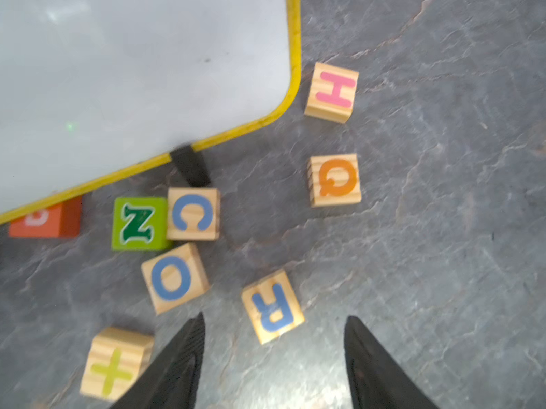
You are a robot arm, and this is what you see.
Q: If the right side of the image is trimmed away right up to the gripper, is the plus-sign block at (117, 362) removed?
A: no
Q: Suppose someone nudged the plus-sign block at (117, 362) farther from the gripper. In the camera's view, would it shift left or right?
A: left
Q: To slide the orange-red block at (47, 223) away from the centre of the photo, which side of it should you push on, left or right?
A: right
